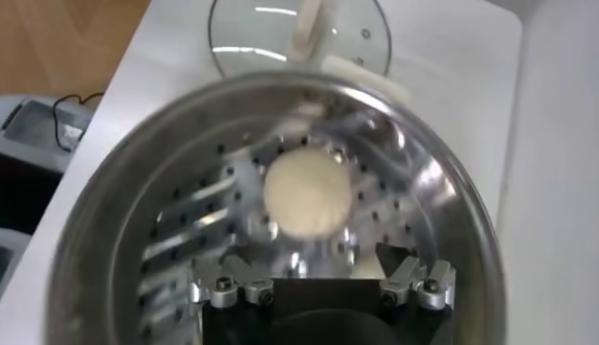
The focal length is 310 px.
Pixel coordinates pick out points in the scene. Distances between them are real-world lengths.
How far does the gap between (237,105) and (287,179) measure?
0.237 ft

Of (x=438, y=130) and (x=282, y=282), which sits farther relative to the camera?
(x=438, y=130)

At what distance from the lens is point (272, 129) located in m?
0.295

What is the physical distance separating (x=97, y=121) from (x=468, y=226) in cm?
45.5

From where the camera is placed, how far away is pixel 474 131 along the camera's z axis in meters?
0.499

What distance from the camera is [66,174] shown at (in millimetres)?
402

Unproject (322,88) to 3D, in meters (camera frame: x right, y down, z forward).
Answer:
(0.018, -0.063, 0.238)

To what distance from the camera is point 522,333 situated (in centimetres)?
38.3

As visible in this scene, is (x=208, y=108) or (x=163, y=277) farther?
(x=163, y=277)

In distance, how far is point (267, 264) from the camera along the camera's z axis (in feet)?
0.891

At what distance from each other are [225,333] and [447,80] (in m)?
0.517

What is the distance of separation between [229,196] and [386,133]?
0.146 m

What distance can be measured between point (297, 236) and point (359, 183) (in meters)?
0.081

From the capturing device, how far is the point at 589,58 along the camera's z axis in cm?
41.7

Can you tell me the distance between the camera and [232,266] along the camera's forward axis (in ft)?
0.536

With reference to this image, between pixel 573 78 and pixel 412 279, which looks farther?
pixel 573 78

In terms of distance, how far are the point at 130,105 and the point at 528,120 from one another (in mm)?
598

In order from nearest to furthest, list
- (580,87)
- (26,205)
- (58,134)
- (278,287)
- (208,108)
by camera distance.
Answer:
1. (278,287)
2. (208,108)
3. (580,87)
4. (26,205)
5. (58,134)

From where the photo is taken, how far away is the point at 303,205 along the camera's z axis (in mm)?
242

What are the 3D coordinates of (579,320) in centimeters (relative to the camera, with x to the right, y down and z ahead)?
(29.8, 15.7, 32.8)

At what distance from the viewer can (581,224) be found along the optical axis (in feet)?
1.172

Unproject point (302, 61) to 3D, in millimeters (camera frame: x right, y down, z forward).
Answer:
(5, -167, 474)

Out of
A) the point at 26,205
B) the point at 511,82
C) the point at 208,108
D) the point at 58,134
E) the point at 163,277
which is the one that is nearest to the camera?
the point at 208,108
